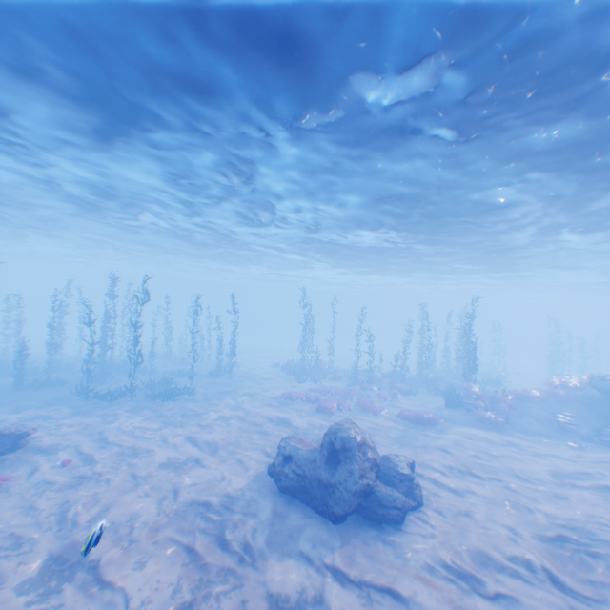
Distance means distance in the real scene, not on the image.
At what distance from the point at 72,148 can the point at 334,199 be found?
1235cm

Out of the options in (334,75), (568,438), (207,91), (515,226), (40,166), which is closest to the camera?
(334,75)

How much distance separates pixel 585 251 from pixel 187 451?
3164 centimetres

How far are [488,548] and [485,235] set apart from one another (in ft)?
64.8

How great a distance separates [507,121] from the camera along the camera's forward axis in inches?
379

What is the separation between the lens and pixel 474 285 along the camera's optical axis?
166ft

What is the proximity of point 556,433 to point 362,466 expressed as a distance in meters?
15.6

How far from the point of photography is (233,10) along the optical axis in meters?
6.64

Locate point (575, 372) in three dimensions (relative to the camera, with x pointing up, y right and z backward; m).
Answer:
(-10.29, 41.39, -46.72)

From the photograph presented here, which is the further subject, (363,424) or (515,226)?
(515,226)

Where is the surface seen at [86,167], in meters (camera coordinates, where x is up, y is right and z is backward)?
(6.79, -10.79, -15.05)

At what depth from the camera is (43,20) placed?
7.18m

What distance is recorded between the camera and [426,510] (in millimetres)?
10086

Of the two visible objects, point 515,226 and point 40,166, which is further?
point 515,226

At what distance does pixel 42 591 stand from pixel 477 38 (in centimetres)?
1537

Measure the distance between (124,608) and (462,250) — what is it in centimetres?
2926

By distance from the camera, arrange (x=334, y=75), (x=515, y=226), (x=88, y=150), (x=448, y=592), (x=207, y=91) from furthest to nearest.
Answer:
(x=515, y=226)
(x=88, y=150)
(x=207, y=91)
(x=334, y=75)
(x=448, y=592)

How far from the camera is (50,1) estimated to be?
670cm

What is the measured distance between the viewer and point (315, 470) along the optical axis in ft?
33.7

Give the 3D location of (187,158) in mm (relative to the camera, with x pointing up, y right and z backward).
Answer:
(6465, -5201, -13477)

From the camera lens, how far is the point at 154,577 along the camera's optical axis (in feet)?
22.9

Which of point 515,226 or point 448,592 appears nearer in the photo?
point 448,592

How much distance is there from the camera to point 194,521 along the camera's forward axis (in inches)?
348
